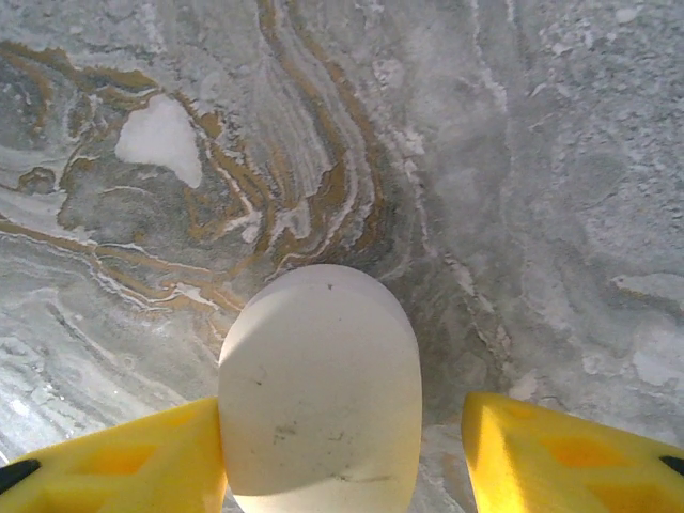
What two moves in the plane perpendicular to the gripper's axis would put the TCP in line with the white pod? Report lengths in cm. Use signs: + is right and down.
-0.5, -1.4
